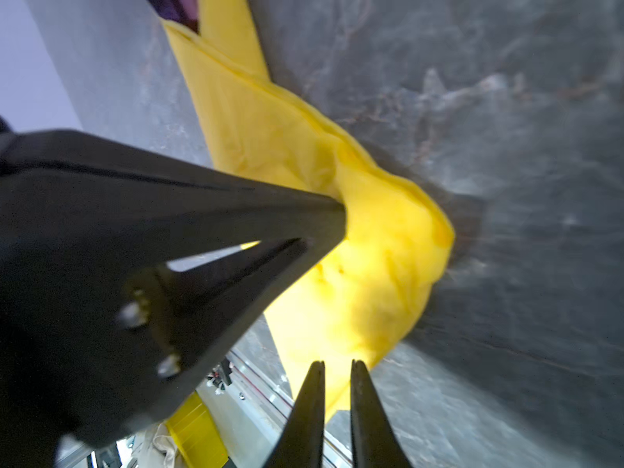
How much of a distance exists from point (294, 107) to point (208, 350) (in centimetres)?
7.8

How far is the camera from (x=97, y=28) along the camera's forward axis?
0.23 meters

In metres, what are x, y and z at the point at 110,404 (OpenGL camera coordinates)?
(-0.047, -0.037, -0.068)

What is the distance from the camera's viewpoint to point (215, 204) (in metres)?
0.07

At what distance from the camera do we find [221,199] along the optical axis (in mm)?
69

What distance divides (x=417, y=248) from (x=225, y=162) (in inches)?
3.61

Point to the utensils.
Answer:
(179, 8)

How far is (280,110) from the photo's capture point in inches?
3.74

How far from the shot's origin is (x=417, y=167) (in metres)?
0.07

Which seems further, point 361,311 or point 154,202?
point 361,311

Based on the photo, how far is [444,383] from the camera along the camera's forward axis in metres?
0.09

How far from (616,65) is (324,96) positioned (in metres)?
0.07

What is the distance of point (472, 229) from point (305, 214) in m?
0.05

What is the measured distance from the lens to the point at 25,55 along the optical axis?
1.544 feet

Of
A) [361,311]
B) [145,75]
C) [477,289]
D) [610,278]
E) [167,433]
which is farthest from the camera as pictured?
[167,433]

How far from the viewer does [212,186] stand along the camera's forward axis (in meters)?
0.07

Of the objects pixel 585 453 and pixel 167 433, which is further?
pixel 167 433

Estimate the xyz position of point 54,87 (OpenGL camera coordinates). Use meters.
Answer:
(-0.443, 0.240, -0.493)
